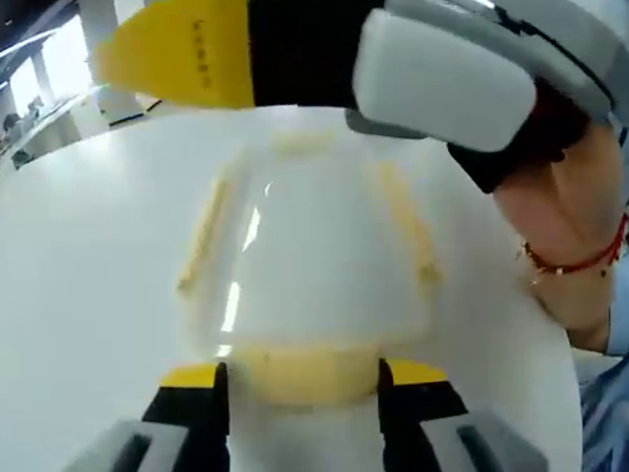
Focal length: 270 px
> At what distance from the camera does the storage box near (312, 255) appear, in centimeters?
16.9 centimeters
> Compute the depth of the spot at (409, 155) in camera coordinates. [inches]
10.2 inches
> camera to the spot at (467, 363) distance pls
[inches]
4.5 inches
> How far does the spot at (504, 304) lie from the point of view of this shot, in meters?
0.136 meters
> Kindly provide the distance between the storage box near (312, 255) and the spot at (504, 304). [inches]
5.3 inches
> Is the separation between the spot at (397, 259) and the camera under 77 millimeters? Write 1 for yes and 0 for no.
0
